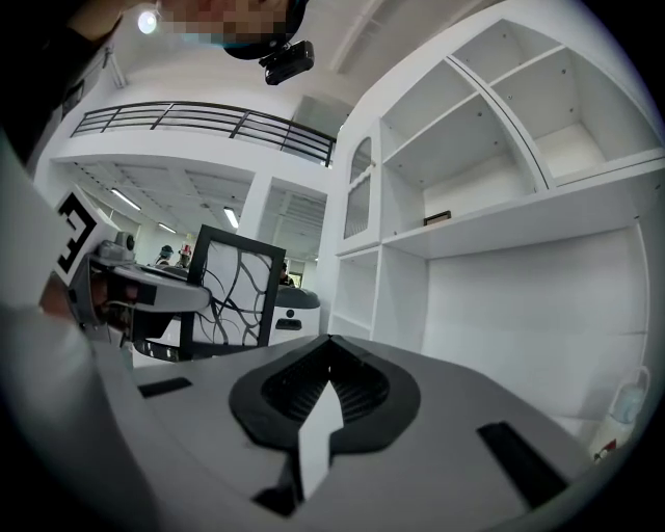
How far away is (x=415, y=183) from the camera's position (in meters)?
0.56

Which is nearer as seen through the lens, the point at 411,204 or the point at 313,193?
the point at 411,204

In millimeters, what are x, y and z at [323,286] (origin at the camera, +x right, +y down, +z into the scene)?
(-90, 232, 1509)

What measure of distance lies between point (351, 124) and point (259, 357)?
8.292 ft

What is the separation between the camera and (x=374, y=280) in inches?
29.78

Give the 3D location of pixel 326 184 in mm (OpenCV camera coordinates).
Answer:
(-85, -1080, 2034)

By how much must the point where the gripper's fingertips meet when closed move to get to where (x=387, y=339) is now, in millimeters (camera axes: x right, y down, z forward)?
(170, 179, 324)

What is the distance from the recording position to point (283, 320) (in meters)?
0.91

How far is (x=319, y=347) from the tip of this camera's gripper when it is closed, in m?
0.02

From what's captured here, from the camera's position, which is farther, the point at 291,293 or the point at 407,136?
the point at 291,293

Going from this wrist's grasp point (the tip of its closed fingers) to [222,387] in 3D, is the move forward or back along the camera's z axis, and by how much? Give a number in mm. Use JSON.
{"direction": "back", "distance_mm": 68}

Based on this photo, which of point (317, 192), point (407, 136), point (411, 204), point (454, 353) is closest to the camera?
point (454, 353)

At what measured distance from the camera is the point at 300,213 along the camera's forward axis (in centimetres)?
291.3

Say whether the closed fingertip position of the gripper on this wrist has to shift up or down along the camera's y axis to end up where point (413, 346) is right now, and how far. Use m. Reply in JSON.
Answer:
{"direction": "down", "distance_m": 0.246}

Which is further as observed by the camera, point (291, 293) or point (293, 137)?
point (293, 137)

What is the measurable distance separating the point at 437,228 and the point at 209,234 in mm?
394

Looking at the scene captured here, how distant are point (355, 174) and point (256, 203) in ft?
4.60

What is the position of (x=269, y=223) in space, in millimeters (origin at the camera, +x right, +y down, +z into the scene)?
(-1484, -905, 3475)

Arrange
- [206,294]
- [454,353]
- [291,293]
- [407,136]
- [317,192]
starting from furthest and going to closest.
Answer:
[317,192] > [291,293] > [407,136] > [454,353] > [206,294]

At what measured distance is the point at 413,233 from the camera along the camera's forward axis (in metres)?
0.35

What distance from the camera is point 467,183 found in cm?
41.8

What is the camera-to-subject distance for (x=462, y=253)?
40.5 cm

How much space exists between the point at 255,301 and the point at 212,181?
3.11 metres

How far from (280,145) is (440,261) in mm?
2626

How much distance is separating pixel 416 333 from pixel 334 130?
360.7 cm

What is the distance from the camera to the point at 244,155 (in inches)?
62.74

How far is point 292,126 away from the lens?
2.06 m
